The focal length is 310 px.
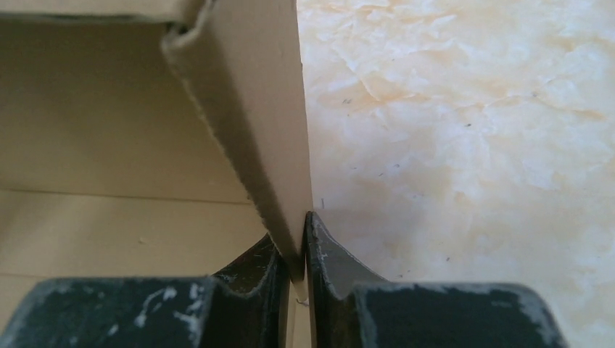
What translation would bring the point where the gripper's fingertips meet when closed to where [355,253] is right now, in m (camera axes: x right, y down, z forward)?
(0.033, 0.028, 0.047)

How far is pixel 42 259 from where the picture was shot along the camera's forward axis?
213 mm

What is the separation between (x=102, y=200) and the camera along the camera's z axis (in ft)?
0.736

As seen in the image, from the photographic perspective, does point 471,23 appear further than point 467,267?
Yes

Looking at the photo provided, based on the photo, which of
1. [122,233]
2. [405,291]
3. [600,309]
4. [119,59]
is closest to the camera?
[405,291]

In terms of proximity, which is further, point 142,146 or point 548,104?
point 548,104

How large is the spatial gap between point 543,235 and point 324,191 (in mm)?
130

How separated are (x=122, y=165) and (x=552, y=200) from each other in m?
0.249

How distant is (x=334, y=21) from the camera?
27.8cm

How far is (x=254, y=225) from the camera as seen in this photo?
0.213 m

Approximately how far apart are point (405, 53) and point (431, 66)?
0.93 inches

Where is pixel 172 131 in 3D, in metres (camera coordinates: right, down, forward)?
(-0.065, -0.021, 0.151)

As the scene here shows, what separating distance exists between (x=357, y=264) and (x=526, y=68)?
21.2 centimetres

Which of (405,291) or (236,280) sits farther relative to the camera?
(236,280)

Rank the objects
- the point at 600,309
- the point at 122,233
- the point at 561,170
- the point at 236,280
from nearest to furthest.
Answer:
the point at 236,280 < the point at 600,309 < the point at 561,170 < the point at 122,233

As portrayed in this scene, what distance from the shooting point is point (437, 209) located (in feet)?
0.633

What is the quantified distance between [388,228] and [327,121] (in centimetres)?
9.3

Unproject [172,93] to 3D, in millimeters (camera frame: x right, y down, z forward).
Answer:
(-55, -34, 128)

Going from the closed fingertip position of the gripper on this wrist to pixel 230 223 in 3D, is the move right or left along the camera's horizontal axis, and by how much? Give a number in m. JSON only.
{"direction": "left", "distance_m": 0.049}

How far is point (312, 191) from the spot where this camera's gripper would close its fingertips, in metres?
0.071

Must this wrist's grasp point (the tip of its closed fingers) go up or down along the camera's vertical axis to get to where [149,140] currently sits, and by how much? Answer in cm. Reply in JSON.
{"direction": "up", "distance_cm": 3.9}

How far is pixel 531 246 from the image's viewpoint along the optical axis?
17.2 cm

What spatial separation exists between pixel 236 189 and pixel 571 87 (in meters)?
0.227

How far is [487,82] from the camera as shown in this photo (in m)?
0.217

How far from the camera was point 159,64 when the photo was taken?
11.5 cm

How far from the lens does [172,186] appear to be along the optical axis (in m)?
0.204

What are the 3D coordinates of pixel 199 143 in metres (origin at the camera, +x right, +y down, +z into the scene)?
(-0.055, -0.016, 0.158)
